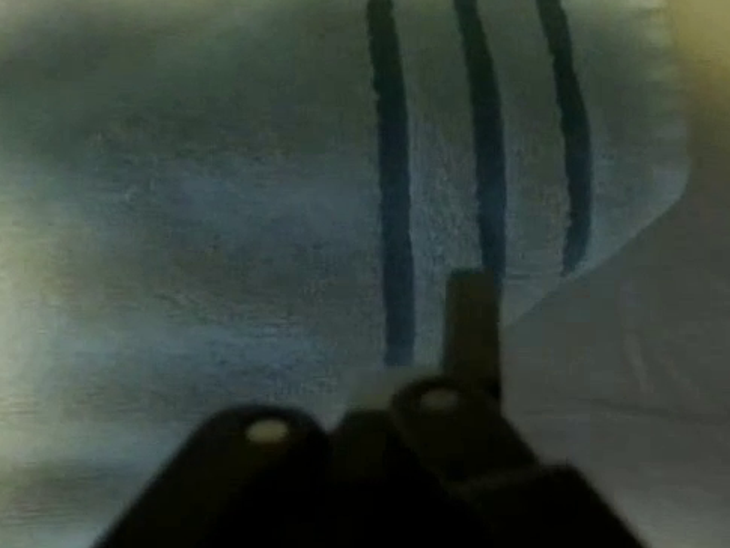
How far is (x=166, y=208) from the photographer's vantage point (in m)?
0.293

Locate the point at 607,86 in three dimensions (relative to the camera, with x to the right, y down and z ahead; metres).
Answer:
(0.066, -0.051, 0.291)

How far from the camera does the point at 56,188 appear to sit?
0.958ft

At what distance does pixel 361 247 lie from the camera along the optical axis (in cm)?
29.4

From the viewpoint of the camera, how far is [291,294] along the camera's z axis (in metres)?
0.296

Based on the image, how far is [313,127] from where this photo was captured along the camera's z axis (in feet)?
0.962

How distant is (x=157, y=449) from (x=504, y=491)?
0.709ft

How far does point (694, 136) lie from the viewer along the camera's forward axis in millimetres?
312

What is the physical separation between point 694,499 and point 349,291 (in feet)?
0.406

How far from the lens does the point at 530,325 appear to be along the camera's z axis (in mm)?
311

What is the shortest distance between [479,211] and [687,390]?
3.50 inches

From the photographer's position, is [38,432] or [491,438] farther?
[38,432]

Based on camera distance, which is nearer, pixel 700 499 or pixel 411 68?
pixel 411 68

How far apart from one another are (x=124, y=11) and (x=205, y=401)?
0.104 m

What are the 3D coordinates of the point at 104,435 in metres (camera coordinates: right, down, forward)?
(-0.068, 0.042, 0.304)

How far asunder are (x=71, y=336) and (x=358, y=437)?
0.615ft

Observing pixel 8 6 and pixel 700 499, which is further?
pixel 700 499

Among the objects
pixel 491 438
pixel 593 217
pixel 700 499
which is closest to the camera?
pixel 491 438

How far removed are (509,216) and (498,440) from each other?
0.170 metres

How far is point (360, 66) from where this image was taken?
0.964 ft

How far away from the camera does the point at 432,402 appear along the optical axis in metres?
0.124

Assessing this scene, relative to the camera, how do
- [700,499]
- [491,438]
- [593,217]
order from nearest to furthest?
[491,438], [593,217], [700,499]

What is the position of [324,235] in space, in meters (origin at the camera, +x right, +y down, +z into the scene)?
(-0.010, -0.010, 0.294)
